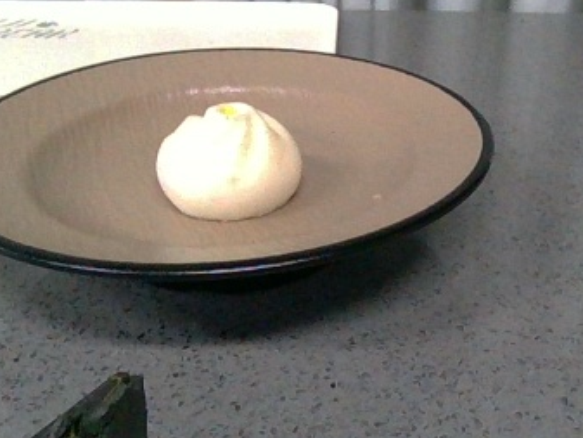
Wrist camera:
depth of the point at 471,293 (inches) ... 10.5
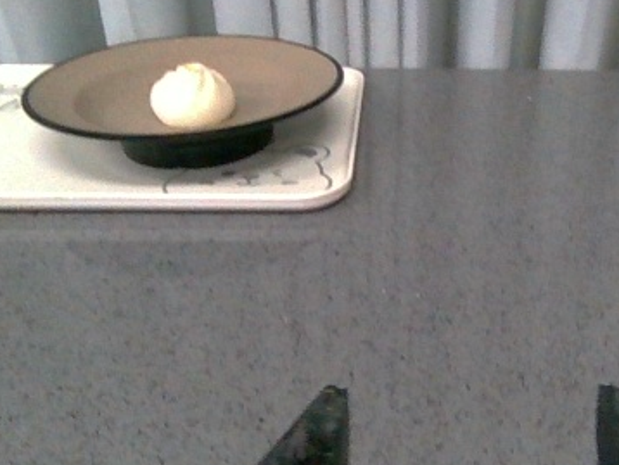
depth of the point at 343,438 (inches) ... 3.5
